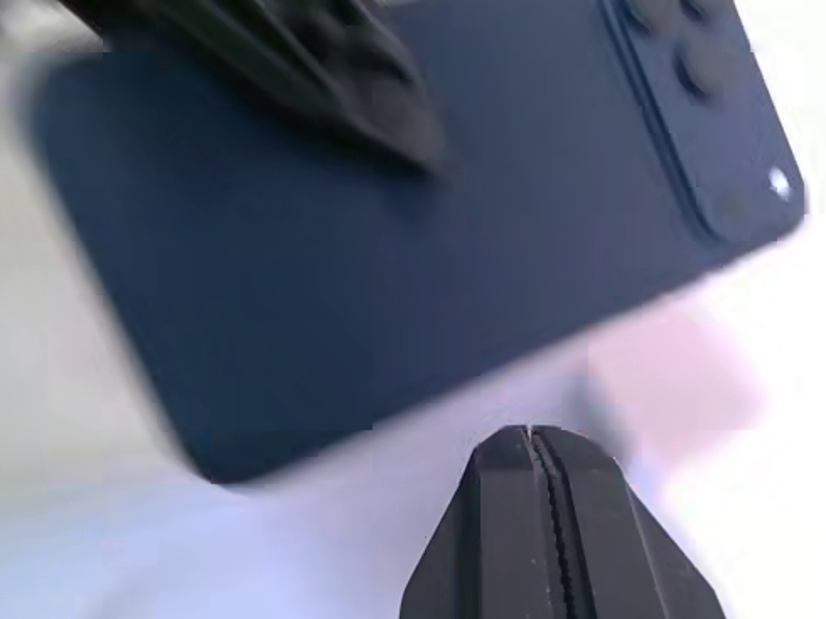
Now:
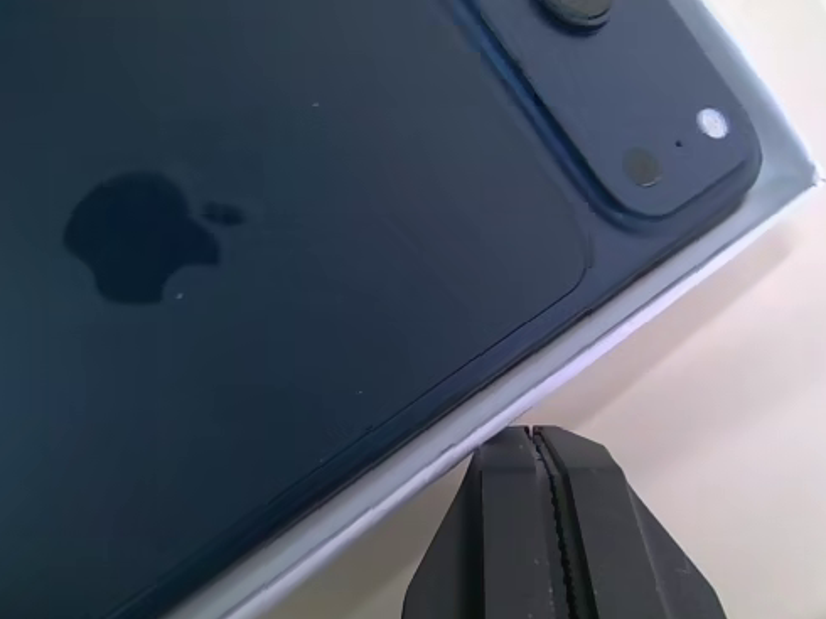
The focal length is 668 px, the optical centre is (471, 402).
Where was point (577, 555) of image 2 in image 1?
on the gripper
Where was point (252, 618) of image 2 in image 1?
out of view
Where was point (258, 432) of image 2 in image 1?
out of view
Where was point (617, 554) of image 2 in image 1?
on the gripper
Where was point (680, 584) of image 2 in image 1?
on the gripper
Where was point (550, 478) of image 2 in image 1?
on the gripper
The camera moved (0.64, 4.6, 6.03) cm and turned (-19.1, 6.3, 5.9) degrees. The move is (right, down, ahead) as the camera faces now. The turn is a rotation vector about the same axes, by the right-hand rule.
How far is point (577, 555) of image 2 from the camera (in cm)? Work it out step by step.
Match in image 1: it moves with the camera, so can't triangulate
Depth: about 6.7 cm
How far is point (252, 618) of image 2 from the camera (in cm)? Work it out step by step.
Match in image 1: out of view, so can't triangulate
Depth: about 8.1 cm
